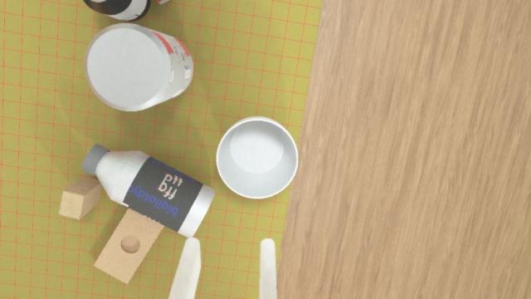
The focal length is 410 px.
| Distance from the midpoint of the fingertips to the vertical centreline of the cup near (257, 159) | 3.2cm |
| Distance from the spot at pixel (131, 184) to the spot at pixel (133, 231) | 8.4cm |
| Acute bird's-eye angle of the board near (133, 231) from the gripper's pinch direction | 58 degrees |
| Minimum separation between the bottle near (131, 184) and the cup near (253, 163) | 2.3cm |
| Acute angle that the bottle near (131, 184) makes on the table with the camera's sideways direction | 29 degrees |
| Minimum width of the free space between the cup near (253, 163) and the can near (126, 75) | 5.9cm |
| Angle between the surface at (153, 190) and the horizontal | 19 degrees |
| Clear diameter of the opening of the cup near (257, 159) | 7.5cm |
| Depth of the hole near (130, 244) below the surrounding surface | 0.5cm |
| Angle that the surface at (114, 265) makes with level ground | 0 degrees |
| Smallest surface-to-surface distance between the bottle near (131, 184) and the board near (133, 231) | 1.2cm |
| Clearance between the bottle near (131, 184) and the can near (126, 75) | 5.4cm |
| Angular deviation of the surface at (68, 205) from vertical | 90 degrees |
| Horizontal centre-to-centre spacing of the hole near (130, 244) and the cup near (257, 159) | 17.9cm |
